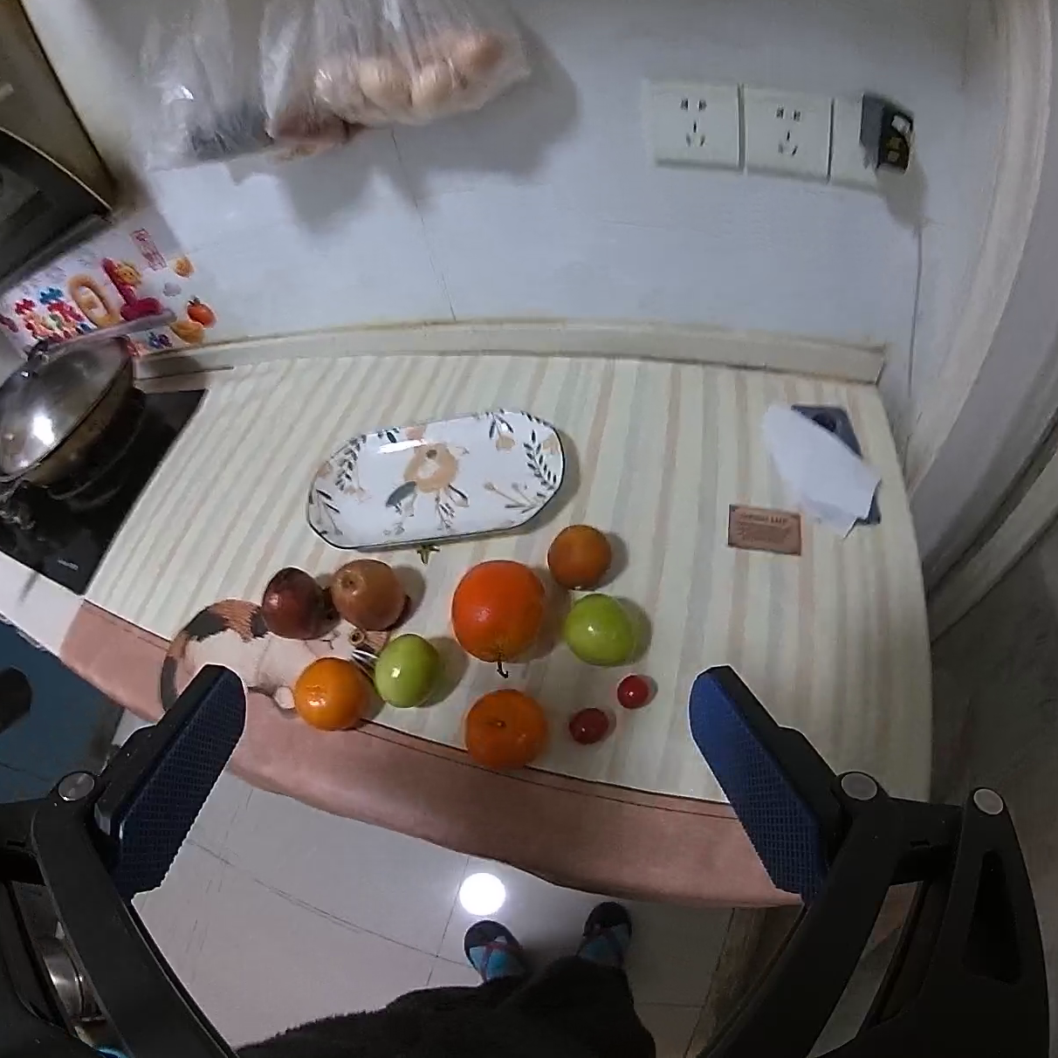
Input: Out of the white oval plate at (481, 472) and the big orange at (331, 689), which is bigger in real life?
Output: white oval plate
Input: To drag the white oval plate at (481, 472) across to the big orange at (331, 689), does it go up or down in the image?
Output: down
Input: Must the big orange at (331, 689) go left or right to be in the horizontal centre of the picture?
Output: right
